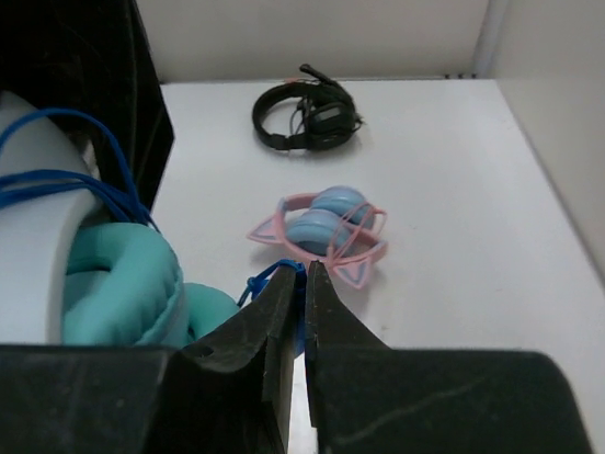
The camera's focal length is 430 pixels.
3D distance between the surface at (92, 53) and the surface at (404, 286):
49 cm.
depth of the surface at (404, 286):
57 cm.
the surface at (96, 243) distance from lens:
15 cm.
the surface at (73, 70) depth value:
18 cm.
